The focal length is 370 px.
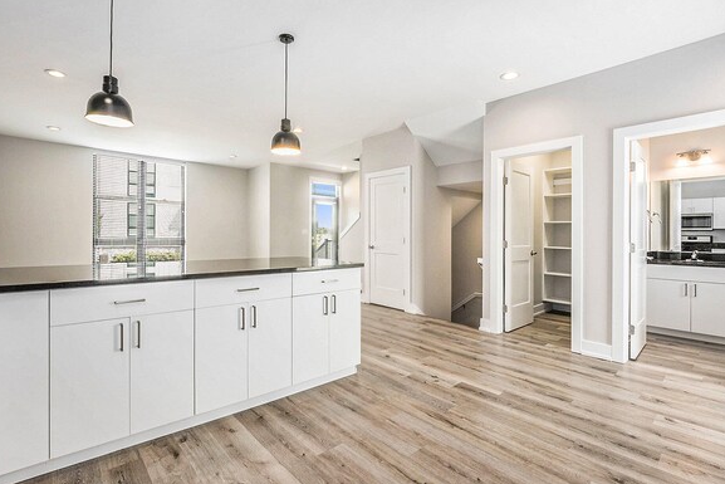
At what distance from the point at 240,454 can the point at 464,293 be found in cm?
549

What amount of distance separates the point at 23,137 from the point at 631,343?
8.51 m

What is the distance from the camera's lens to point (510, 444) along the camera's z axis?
2068mm

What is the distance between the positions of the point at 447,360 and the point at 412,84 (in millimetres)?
2709

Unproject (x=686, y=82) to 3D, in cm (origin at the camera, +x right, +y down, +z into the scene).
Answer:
(262, -130, 304)

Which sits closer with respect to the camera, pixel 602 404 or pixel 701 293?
pixel 602 404

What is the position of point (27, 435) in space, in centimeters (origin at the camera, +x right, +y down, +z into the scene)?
(-151, 87, 162)

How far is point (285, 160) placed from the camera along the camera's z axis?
25.3ft

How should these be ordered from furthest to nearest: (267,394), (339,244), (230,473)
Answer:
(339,244)
(267,394)
(230,473)

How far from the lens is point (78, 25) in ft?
8.33

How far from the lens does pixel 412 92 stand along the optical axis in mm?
3934

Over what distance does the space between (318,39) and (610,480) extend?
10.7 feet

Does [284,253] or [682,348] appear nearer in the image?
[682,348]

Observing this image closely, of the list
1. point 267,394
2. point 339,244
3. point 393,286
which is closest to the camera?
point 267,394

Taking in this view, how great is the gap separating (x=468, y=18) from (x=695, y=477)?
2.89m

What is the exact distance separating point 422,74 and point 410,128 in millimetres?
1595

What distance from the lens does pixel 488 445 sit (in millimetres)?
2054

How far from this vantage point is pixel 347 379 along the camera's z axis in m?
2.95

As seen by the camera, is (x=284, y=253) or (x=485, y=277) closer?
(x=485, y=277)

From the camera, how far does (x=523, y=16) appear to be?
2.55 m

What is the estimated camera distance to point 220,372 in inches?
87.9

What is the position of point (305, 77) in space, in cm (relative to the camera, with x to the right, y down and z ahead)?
(-55, -160, 353)

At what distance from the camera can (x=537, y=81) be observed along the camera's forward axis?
364 centimetres
